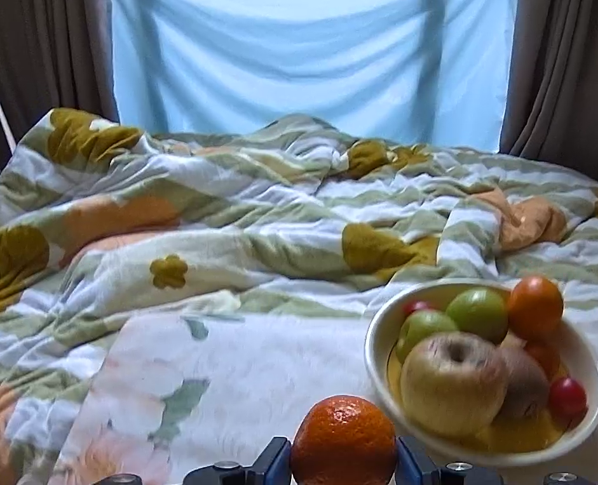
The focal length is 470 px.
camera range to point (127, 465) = 11.6 in
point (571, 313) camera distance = 25.5 in
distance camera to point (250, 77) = 58.9 in
